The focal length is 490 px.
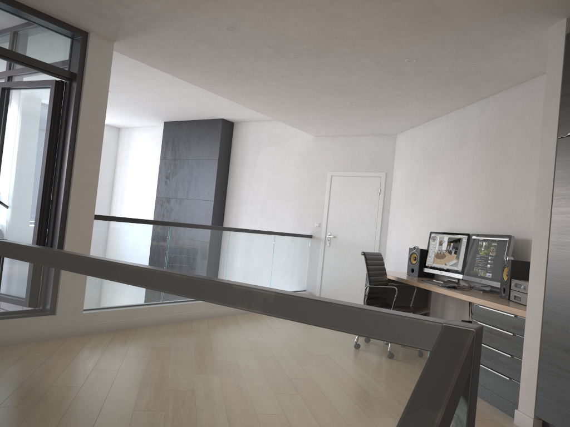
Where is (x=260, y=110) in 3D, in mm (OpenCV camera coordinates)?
(-326, -1382, 6643)

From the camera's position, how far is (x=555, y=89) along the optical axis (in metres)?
3.26

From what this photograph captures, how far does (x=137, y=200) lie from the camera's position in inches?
405

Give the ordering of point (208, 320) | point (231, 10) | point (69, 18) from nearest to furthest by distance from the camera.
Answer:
1. point (208, 320)
2. point (231, 10)
3. point (69, 18)

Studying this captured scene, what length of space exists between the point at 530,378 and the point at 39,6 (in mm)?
4521

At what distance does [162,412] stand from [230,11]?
317cm

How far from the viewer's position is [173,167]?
9.34 meters

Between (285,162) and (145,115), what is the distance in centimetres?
293

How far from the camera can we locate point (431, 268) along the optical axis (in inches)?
215

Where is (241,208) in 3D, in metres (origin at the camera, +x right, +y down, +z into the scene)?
(-0.77, -0.09, 8.76)

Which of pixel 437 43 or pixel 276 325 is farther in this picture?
pixel 437 43

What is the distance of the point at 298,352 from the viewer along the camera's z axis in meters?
0.98

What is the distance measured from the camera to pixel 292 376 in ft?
3.22

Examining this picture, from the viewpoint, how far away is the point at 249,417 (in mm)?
1029

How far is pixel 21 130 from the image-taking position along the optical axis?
4.52m

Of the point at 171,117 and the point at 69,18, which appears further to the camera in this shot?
the point at 171,117

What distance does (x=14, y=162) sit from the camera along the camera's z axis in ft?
14.9

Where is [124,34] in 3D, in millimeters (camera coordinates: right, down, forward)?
(-1407, -1573, 4325)

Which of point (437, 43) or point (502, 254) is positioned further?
point (502, 254)

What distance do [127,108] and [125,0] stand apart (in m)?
5.37

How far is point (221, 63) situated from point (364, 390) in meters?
4.40

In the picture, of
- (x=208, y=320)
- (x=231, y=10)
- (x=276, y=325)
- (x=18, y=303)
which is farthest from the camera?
(x=231, y=10)

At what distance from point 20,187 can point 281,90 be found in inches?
112
